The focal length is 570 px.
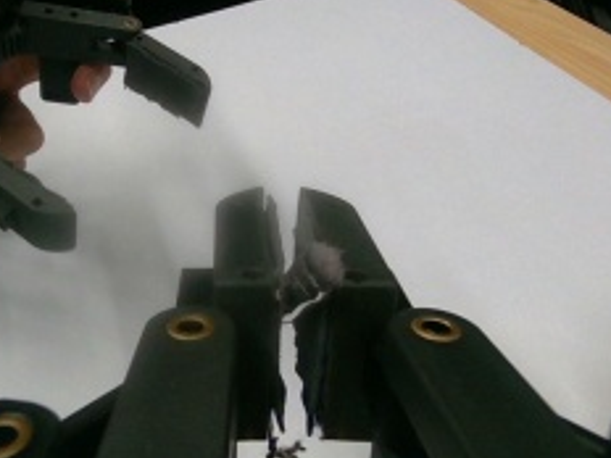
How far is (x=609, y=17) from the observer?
4.858 ft

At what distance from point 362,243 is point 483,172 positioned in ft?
1.076

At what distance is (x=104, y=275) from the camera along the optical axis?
0.344m

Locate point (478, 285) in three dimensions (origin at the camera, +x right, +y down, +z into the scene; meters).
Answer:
(0.094, 0.031, 0.335)

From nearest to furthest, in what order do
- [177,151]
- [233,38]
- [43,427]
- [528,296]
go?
[43,427]
[528,296]
[177,151]
[233,38]

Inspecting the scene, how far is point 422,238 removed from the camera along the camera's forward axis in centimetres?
36.0

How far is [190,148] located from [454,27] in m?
0.268

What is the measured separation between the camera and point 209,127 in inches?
17.43

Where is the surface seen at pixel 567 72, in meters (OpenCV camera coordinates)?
(0.216, -0.132, 0.509)

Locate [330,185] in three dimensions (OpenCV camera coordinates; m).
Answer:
(0.016, -0.030, 0.393)

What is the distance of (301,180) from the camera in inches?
15.68

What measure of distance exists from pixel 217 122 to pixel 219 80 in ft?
0.204

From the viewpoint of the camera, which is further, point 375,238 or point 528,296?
point 375,238

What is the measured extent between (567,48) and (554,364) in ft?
1.116

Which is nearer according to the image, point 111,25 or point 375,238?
point 111,25

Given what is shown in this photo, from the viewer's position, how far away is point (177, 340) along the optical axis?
0.221 ft

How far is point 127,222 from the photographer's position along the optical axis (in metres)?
0.375

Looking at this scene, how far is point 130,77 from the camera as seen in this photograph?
234 millimetres

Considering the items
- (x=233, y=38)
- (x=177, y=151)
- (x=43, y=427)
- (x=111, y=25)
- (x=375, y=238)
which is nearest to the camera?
(x=43, y=427)

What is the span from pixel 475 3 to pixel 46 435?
625 millimetres

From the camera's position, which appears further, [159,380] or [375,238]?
[375,238]

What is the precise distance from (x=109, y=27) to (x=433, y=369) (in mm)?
204

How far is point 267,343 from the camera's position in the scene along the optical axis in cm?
7.9
